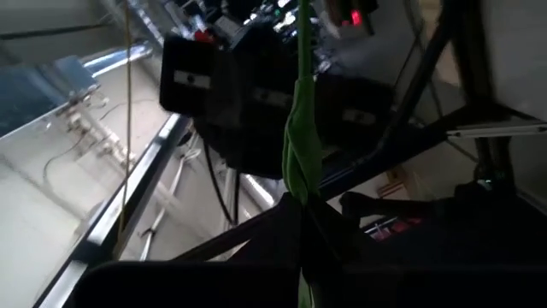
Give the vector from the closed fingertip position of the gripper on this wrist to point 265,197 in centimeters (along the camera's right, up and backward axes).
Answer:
(-22.0, -77.1, -529.5)

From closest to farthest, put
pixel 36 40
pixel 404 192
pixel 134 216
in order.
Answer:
pixel 134 216 < pixel 36 40 < pixel 404 192

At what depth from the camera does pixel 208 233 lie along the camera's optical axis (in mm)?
3220

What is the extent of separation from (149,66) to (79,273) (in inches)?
151.66

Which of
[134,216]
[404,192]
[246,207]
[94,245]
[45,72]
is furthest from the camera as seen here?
[404,192]

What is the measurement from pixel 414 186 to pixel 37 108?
17.750ft

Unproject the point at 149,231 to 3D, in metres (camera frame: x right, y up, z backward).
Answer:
(-1.268, -0.748, -2.768)

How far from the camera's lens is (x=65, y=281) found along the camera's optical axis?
3.721 feet

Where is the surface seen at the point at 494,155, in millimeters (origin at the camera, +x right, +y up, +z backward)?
(491, 2, -622)

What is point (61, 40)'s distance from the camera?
303.6 centimetres

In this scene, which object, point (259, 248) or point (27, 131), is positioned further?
point (27, 131)

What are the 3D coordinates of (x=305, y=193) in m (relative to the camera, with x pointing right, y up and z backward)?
(0.010, -0.013, -0.099)

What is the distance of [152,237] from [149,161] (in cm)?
111.8

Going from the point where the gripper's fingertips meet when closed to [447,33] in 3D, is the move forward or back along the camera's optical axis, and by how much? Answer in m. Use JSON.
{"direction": "forward", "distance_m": 0.364}

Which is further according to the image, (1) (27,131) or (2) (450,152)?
(2) (450,152)

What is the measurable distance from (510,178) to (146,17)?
199.00 inches

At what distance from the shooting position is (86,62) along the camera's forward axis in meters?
2.782

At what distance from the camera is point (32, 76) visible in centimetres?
204.5

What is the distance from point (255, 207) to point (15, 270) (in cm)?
373.5

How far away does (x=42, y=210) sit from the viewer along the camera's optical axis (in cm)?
204.4

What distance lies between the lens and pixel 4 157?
2.003 meters

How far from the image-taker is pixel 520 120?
0.485 metres

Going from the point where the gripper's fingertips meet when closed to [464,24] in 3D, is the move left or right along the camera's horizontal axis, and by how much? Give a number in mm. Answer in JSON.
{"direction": "right", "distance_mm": 318}

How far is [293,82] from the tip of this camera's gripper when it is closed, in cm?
14.1

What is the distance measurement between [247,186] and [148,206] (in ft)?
7.826

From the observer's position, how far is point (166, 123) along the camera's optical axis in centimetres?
266.0

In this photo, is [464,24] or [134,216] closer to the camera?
[464,24]
